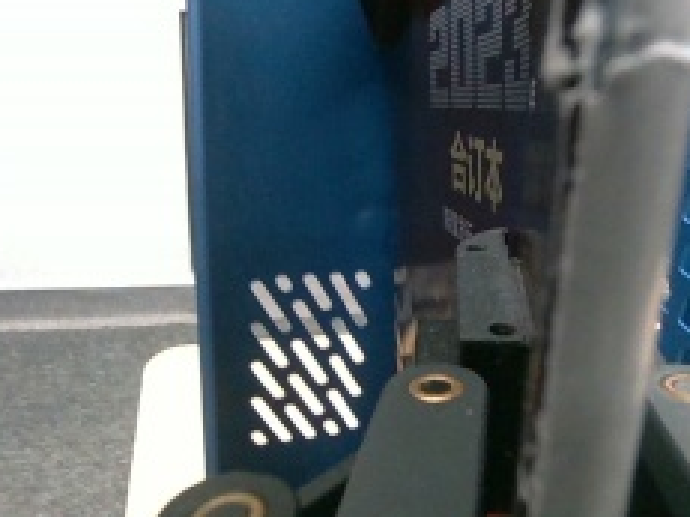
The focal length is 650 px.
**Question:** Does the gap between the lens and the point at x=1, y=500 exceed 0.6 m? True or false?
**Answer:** True

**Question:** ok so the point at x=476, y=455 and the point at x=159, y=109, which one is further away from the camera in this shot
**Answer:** The point at x=159, y=109

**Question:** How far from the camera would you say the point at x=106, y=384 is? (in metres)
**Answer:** 1.38 m

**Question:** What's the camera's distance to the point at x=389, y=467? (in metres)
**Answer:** 0.06 m

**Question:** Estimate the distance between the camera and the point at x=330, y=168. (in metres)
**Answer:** 0.25 m

